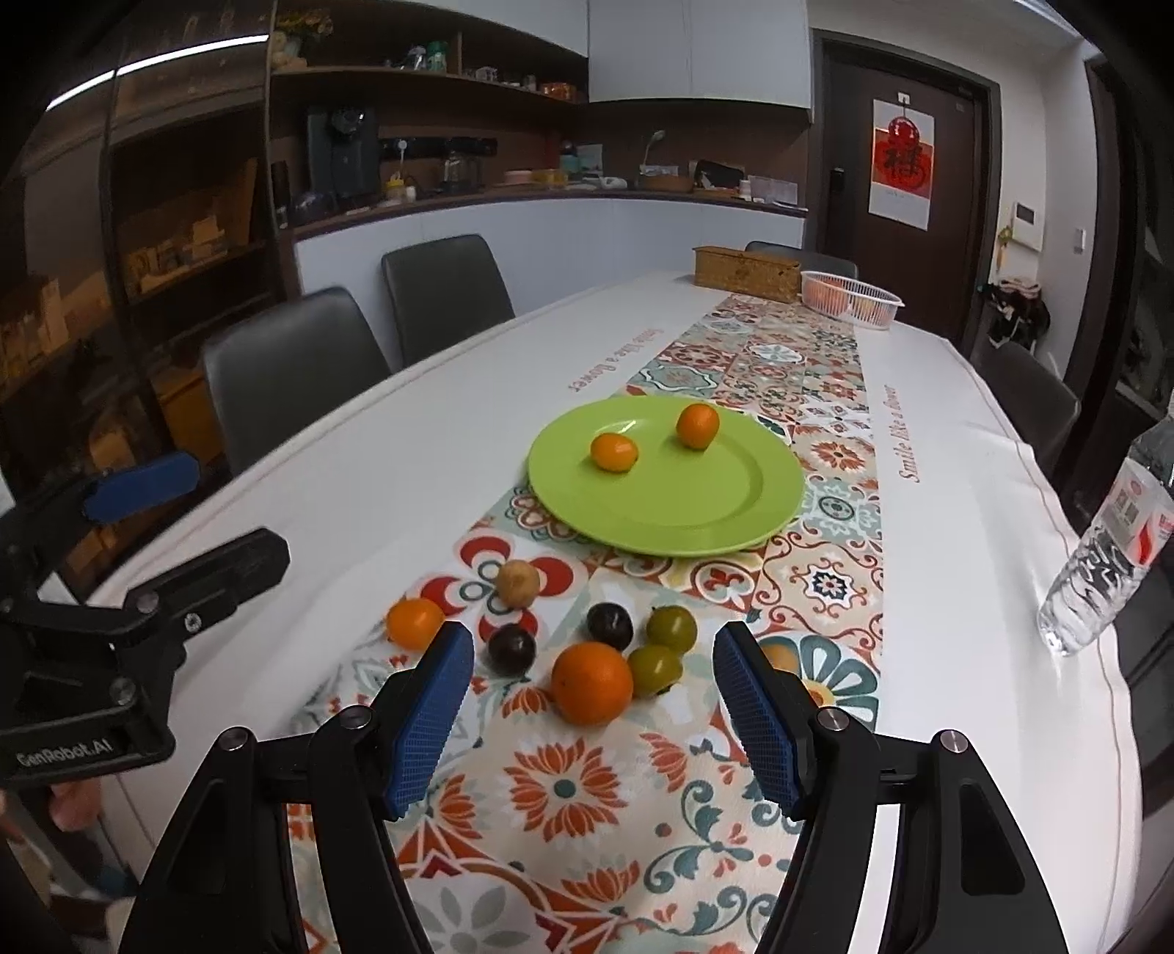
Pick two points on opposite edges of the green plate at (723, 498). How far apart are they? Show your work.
Real span ≈ 21.3 cm
Edges: (527, 462), (803, 490)
Span in the image = √((803 − 527)² + (490 − 462)²) = 277 px
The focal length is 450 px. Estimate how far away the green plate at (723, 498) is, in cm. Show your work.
Depth = focal length × real span ÷ span in the image = 450 × 21.3 ÷ 277 = 34.6 cm
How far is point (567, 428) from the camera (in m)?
0.395
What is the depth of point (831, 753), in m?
0.065
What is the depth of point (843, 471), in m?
0.376
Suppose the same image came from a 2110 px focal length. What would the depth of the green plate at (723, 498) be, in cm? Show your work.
Depth = focal length × real span ÷ span in the image = 2110 × 21.3 ÷ 277 = 162.2 cm
